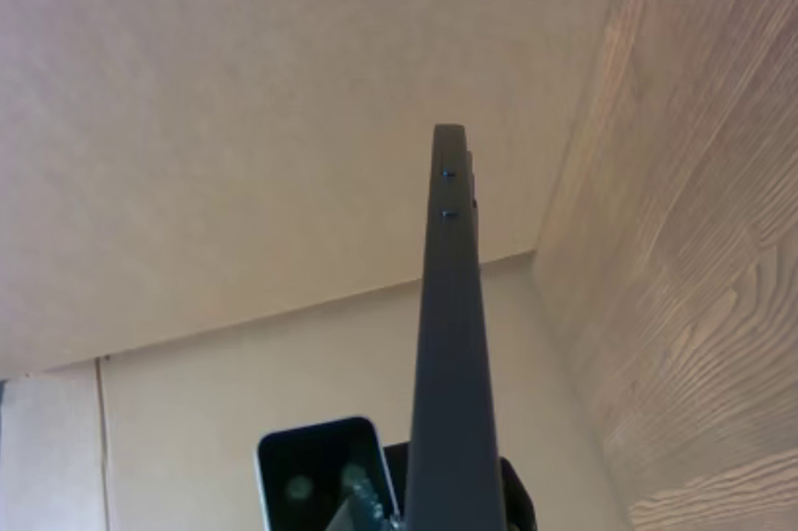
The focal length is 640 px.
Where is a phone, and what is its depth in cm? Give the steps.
Pixel: (314, 459)
Edges: (264, 507), (387, 473)
Apparent span = √((387 - 264)² + (507 - 473)²) = 128 px
True span ≈ 4.1 cm
Depth = focal length · true span / apparent span = 640 · 4.1 / 128 = 20.5 cm
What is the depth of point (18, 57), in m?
0.41
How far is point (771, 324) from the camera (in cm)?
44.5
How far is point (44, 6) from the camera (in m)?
0.39
